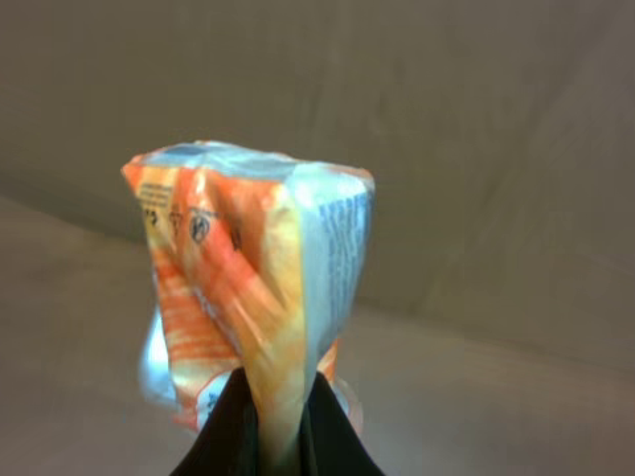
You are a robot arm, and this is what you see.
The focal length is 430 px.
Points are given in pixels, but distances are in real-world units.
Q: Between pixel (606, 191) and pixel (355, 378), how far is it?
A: 25.4 cm.
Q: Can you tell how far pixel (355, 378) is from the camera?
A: 40.7 cm.
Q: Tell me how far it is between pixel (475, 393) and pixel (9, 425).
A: 40.9 cm.
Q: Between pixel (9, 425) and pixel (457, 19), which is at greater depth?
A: Pixel (9, 425).
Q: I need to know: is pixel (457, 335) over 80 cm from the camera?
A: Nope.
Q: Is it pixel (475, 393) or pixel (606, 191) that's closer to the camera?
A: Pixel (606, 191).
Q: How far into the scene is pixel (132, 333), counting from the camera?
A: 39.7 cm.
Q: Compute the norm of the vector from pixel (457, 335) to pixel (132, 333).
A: 32.6 cm.
